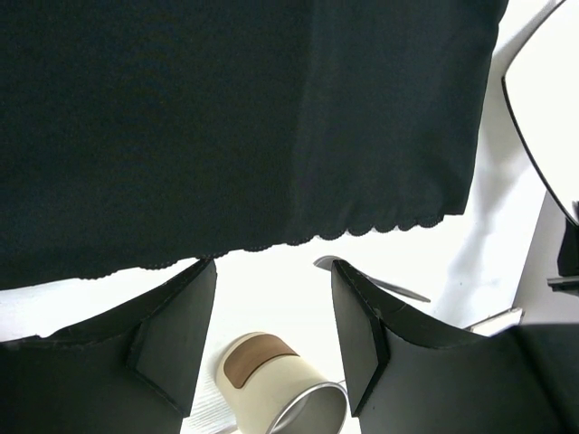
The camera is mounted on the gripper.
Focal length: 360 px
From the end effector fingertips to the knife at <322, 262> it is 0.175 m.
